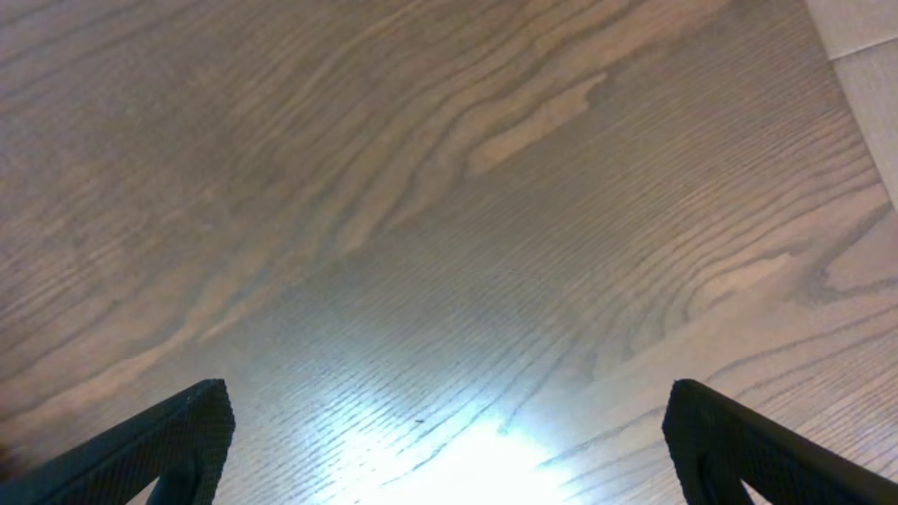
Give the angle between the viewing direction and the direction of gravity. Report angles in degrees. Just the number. 8
